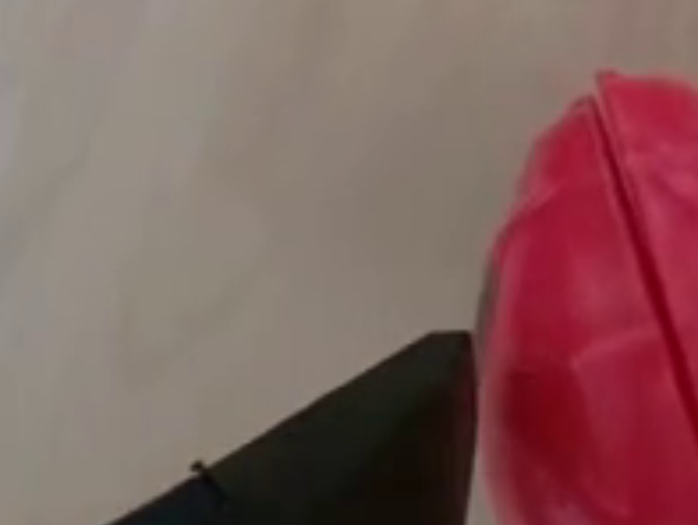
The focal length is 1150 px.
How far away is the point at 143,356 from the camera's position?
0.183 metres

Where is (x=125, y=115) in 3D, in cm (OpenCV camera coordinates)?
(-3.1, -2.2, 18.1)

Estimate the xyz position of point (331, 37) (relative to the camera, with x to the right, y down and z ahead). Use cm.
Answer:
(-0.2, -3.2, 16.5)

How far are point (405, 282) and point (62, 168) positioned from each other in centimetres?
5.7

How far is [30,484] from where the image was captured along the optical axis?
19.4 cm

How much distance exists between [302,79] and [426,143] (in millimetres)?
21

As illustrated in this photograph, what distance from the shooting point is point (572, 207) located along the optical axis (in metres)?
0.110

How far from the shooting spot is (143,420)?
0.184m

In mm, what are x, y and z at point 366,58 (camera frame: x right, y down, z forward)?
(3, -28, 163)

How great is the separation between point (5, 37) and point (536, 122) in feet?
0.277

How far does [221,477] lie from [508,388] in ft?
0.133

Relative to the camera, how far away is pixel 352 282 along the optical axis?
16.7 cm

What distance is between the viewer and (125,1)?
179 millimetres

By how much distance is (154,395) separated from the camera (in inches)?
7.21

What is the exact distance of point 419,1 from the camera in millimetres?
159

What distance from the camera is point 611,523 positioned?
0.343ft
